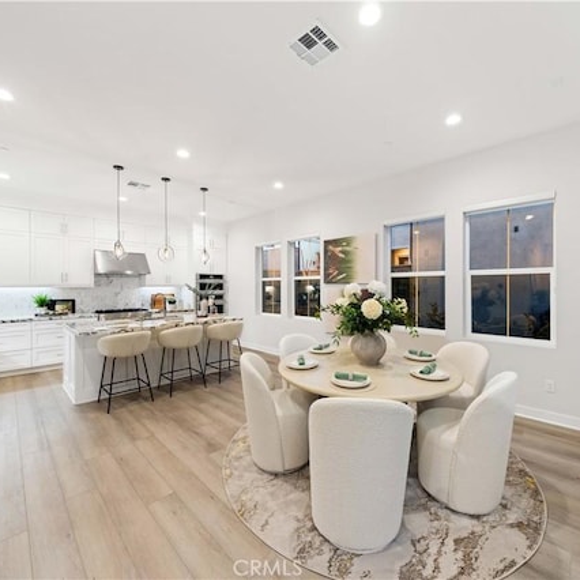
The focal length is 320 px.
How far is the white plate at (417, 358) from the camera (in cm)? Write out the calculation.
Edge pixels: (403, 356), (435, 359)
Actual span ≈ 27.2 cm
Span in the image = √((435 − 403)² + (359 − 356)²) = 32 px
Distance from the camera = focal length × actual span / span in the image = 320 × 27.2 / 32 = 272.0 cm
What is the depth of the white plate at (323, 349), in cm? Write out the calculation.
Edge pixels: (309, 350), (337, 348)
Actual span ≈ 25.7 cm
Span in the image = √((337 − 309)² + (350 − 348)²) = 28 px
Distance from the camera = focal length × actual span / span in the image = 320 × 25.7 / 28 = 293.7 cm
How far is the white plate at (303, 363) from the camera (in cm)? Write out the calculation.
Edge pixels: (284, 363), (318, 363)
Actual span ≈ 25.5 cm
Span in the image = 318 − 284 = 34 px
Distance from the camera = focal length × actual span / span in the image = 320 × 25.5 / 34 = 240.0 cm
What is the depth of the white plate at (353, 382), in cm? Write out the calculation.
Edge pixels: (331, 381), (371, 382)
Actual span ≈ 24.3 cm
Span in the image = √((371 − 331)² + (382 − 381)²) = 40 px
Distance from the camera = focal length × actual span / span in the image = 320 × 24.3 / 40 = 194.4 cm
